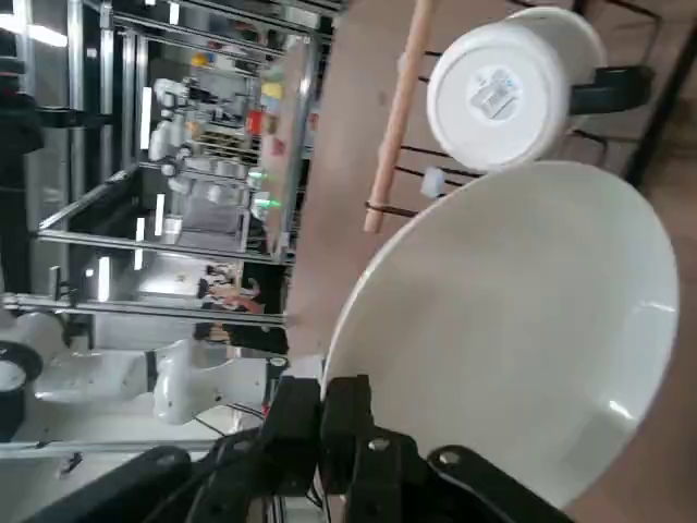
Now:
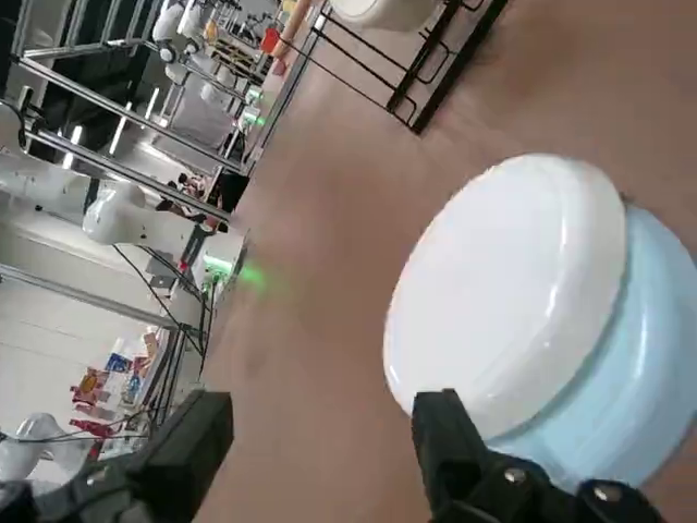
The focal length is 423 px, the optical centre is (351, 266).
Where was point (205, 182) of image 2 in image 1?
[232, 266]
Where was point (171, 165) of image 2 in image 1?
[194, 261]
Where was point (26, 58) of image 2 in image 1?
[43, 230]
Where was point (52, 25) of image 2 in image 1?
[54, 176]
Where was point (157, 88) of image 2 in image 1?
[161, 194]
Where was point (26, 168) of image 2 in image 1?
[81, 371]
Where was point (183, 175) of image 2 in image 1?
[209, 267]
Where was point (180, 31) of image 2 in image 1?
[171, 145]
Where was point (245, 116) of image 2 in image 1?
[257, 202]
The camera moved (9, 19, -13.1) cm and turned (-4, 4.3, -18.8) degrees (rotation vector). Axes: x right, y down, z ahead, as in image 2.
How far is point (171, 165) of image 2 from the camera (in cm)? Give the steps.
In image 1: (194, 261)
Lens distortion: small
With the camera's turn undone = (194, 261) rotated by (4, -4.3, 18.8) degrees = (171, 174)
Shift in y = 174 - 165 = 9 px, too small to triangulate
Depth by eye: about 639.3 cm
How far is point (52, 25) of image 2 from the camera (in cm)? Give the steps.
In image 1: (54, 176)
Lens distortion: small
With the camera's turn undone = (54, 176) rotated by (4, -4.3, 18.8) degrees = (50, 34)
Shift in y = 34 - 25 = 9 px, too small to triangulate
Depth by eye: about 361.0 cm
